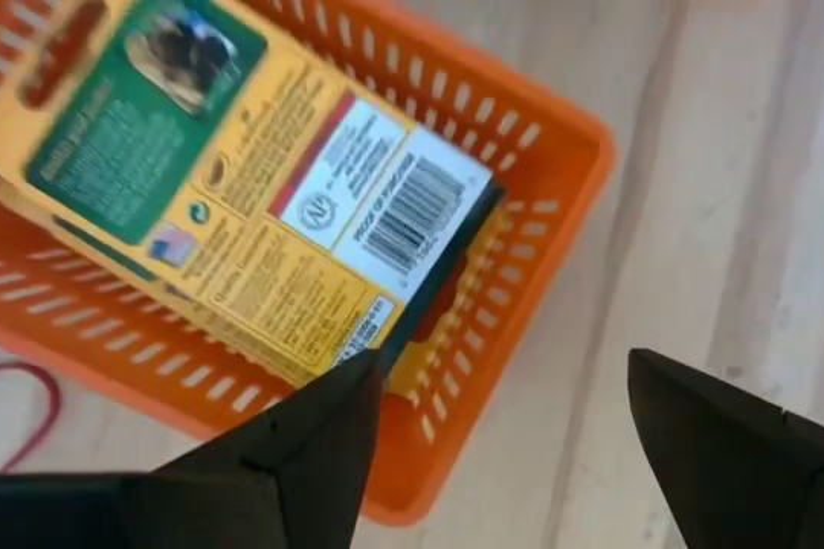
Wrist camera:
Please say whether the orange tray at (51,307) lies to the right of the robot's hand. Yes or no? No.
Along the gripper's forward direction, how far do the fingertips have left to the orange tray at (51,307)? The orange tray at (51,307) is 15 mm ahead.
